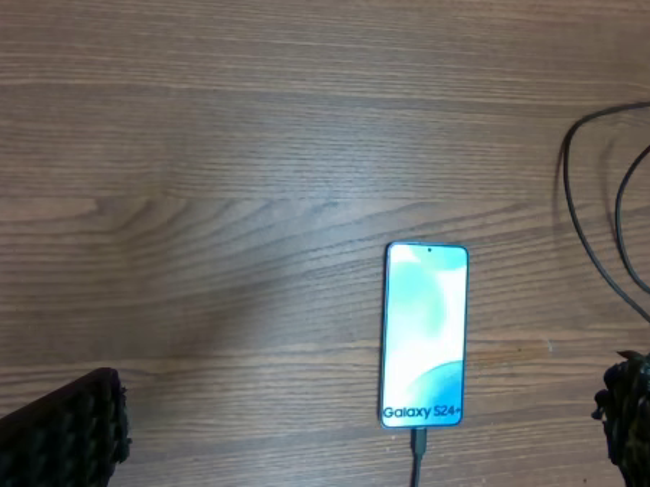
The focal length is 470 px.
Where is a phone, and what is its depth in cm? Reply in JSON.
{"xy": [427, 265], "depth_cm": 40.7}
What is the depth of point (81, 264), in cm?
35.0
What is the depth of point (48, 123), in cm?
34.9
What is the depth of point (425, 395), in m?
0.402
